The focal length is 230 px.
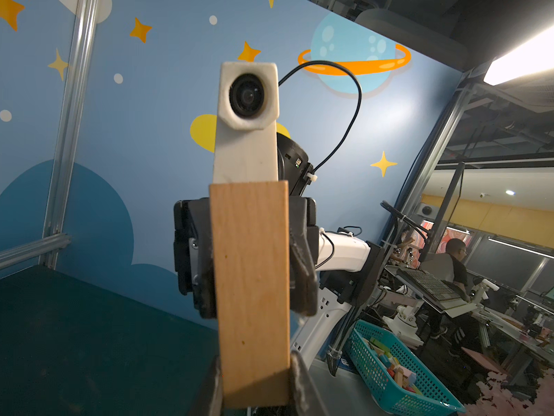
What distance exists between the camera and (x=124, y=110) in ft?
2.108

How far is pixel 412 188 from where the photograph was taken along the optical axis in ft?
2.422

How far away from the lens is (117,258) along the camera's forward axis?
714 millimetres

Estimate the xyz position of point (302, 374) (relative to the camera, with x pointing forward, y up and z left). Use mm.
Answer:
(75, -53, -8)

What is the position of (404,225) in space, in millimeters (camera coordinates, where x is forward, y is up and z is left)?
(741, -56, -374)

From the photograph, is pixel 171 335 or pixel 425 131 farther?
pixel 425 131

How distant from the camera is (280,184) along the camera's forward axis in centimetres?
7.6

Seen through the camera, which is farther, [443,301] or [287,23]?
[443,301]

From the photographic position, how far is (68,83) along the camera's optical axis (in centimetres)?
59.6

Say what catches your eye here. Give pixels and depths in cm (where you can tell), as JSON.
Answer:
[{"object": "teal basket", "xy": [367, 342]}, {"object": "person", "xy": [453, 259]}, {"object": "keyboard", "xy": [428, 284], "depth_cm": 73.5}]

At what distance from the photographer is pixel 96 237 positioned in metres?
0.698

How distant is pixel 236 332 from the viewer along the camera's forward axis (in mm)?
76

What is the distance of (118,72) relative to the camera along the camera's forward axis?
0.626m

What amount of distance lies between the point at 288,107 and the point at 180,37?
33.3cm

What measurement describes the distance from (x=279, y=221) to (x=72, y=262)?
948 millimetres

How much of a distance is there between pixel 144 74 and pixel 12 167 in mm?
393

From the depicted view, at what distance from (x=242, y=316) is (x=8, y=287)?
84.5cm
